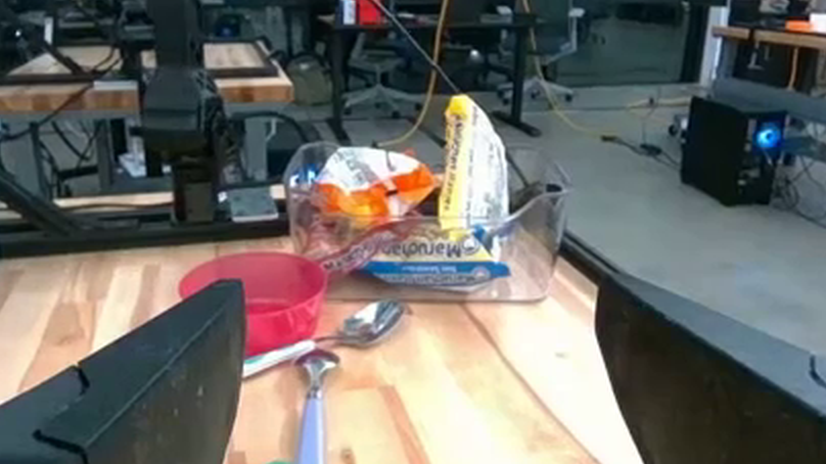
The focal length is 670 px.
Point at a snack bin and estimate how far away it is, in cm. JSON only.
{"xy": [414, 258], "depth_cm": 60.0}
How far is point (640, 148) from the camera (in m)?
4.12
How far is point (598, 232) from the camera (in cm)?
294.2
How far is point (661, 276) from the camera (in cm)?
252.0
